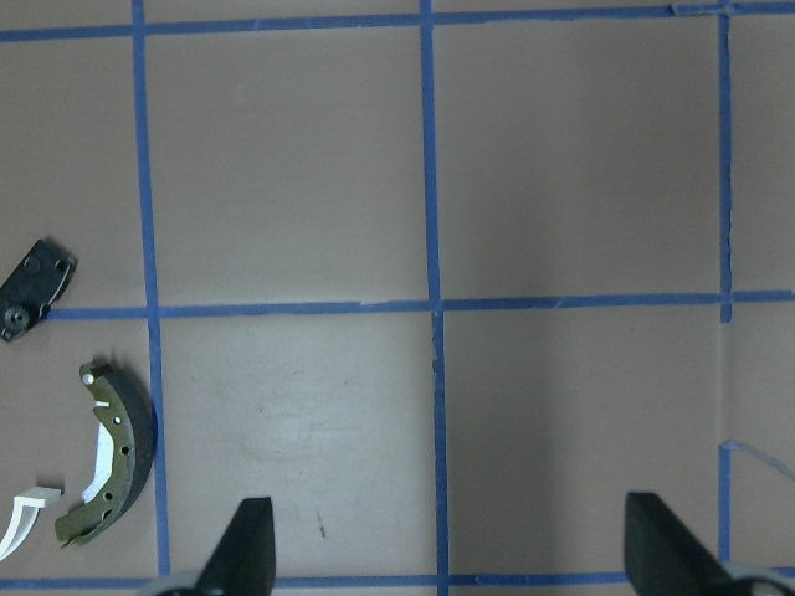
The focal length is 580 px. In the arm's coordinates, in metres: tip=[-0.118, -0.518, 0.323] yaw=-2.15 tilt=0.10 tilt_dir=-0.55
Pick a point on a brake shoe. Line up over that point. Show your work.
Brake shoe: pixel (118, 455)
Going straight down, the gripper lands at: (420, 362)
Gap right in the image ≈ -0.249 m
Gap up in the image ≈ -0.071 m
Image right, in the arm's axes = (cos(yaw), sin(yaw)) = (cos(-2.15), sin(-2.15)) = (-0.547, -0.837)
Image up, in the arm's axes = (-sin(yaw), cos(yaw)) = (0.837, -0.547)
Move = gap right · image right + gap up · image up = -0.249 · (-0.547, -0.837) + (-0.071) · (0.837, -0.547) = (0.077, 0.247) m
New position = tip + move = (-0.118, -0.518) + (0.077, 0.247) = (-0.041, -0.271) m
Distance to move = √(0.077² + 0.247²) = 0.259 m
Lined up before the move (within 0.02 m)? 0.259 ≥ 0.02, so no
